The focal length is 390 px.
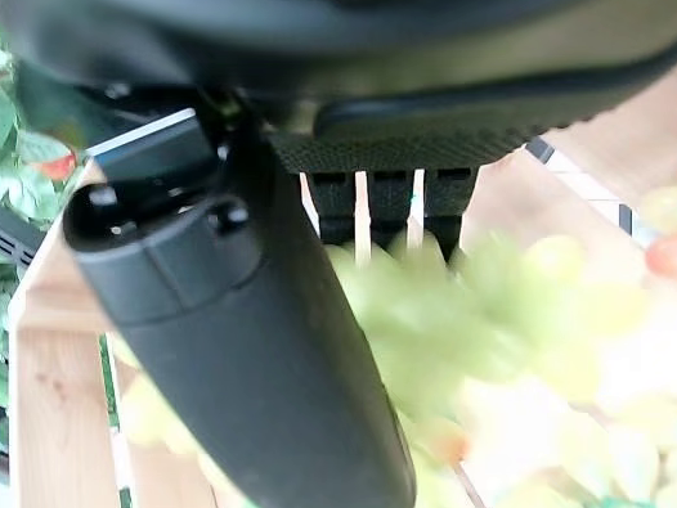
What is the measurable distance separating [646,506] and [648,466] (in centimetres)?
1.3

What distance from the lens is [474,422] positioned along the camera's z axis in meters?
0.162

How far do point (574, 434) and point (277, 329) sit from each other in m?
0.149

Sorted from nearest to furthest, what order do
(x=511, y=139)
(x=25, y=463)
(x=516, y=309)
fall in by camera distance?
(x=511, y=139) → (x=516, y=309) → (x=25, y=463)

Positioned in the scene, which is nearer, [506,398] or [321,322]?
[321,322]

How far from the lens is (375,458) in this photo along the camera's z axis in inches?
3.00

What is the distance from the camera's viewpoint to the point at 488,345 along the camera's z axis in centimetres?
11.3

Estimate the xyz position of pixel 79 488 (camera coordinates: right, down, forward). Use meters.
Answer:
(-0.178, 0.161, 0.258)

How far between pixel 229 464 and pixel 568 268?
11.1cm

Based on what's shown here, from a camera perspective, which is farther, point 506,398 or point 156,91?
point 506,398

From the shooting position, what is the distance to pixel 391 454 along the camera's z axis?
0.262ft

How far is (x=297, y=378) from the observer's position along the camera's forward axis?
2.41 inches

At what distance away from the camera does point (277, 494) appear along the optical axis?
2.83 inches

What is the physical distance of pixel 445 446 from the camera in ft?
0.467

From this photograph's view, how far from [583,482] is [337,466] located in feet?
0.391

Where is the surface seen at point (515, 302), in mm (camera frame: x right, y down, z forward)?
(52, 14, 115)

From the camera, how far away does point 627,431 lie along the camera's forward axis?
138mm

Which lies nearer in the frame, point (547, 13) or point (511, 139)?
point (547, 13)

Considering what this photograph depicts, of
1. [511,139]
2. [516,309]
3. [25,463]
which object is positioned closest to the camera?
[511,139]

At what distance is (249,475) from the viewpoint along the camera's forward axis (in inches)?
2.71

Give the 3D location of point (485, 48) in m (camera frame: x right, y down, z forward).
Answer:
(0.017, -0.024, 0.047)

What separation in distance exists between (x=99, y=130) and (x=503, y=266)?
107 millimetres
